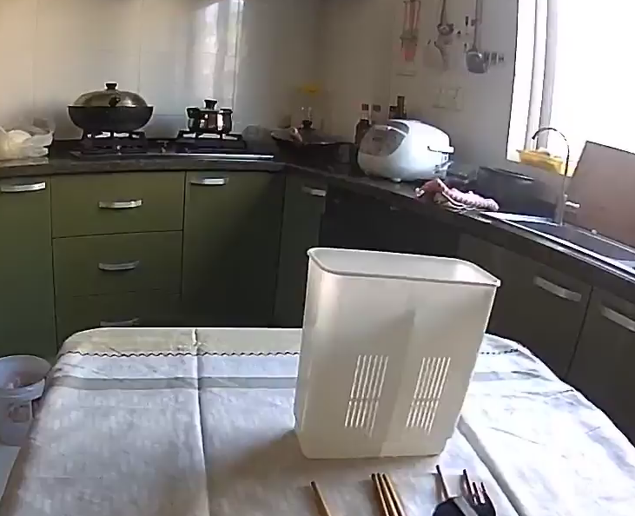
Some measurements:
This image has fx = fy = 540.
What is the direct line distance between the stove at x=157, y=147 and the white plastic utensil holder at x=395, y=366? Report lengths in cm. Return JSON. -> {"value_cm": 173.7}
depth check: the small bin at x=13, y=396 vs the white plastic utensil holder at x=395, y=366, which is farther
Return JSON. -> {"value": "small bin"}
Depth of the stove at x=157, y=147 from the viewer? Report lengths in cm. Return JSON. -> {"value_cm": 192.6}
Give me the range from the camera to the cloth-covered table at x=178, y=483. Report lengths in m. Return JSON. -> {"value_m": 0.351}
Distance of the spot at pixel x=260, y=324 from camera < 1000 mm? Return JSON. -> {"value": false}
